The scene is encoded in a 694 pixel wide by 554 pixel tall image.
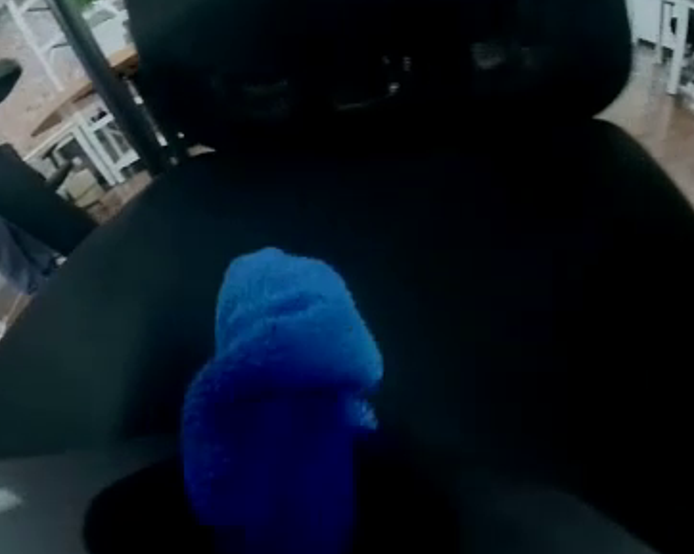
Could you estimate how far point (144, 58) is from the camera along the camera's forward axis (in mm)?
222

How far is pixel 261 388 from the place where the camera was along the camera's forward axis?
0.214 ft

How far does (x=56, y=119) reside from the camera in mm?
485

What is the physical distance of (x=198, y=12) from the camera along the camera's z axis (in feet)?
0.595

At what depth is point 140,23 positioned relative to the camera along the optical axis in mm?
188

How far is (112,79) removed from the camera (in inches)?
13.61

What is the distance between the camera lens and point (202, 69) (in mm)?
236

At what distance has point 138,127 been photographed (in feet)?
1.388

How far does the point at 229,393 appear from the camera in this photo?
6.3 centimetres
